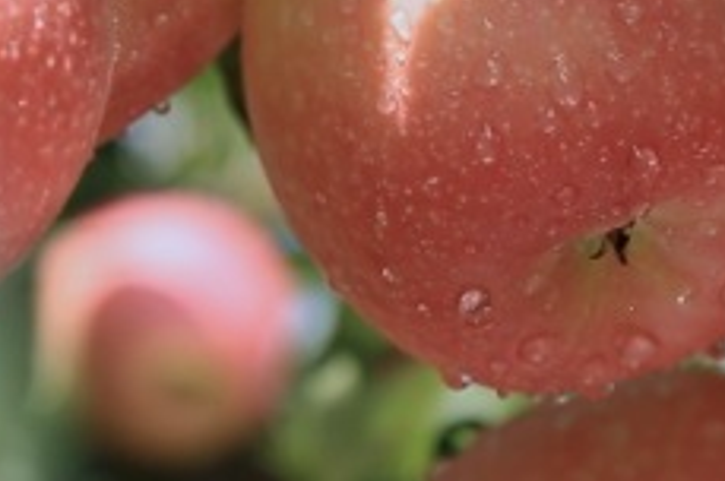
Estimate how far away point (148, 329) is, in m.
1.82
